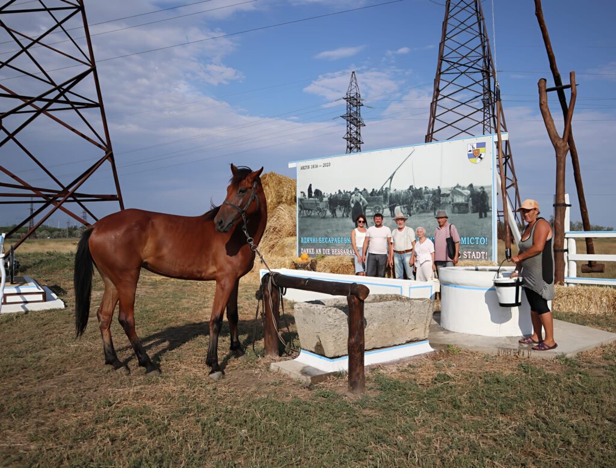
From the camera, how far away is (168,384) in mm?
4117

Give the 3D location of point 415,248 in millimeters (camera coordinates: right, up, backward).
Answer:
(1898, -254, -7469)

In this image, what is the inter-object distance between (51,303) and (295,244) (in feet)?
22.7

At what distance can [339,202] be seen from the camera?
1170cm

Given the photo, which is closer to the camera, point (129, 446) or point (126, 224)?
point (129, 446)

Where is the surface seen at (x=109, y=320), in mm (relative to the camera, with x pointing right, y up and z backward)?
(-2247, -982, -4816)

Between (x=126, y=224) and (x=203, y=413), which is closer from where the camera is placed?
(x=203, y=413)

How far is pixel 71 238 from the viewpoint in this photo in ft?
160

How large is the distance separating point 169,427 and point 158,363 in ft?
6.11

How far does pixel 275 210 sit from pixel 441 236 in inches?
306

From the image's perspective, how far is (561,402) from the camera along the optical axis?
341 cm

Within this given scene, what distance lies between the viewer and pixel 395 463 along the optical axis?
103 inches

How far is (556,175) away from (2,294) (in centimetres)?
953

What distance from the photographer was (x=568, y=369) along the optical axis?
4.20 meters

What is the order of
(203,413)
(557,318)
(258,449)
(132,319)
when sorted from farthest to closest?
(557,318) → (132,319) → (203,413) → (258,449)

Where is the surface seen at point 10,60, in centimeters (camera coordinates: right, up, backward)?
(-669, 391, -955)

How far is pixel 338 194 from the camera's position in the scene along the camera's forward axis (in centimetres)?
1170

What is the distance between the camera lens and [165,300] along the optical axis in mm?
9586

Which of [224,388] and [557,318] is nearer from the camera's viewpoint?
[224,388]

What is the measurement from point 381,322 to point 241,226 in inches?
72.3

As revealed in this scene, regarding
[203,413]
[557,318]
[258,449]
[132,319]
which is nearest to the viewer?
[258,449]

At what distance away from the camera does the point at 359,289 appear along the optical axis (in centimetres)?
365

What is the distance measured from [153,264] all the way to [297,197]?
322 inches
